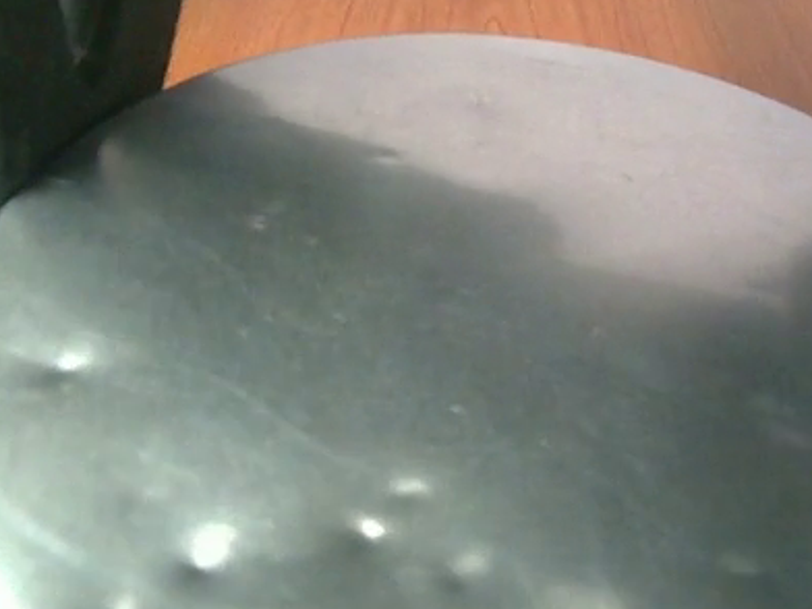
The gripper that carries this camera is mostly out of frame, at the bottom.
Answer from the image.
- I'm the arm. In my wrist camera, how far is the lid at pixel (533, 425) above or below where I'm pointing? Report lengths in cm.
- up: 4.5 cm
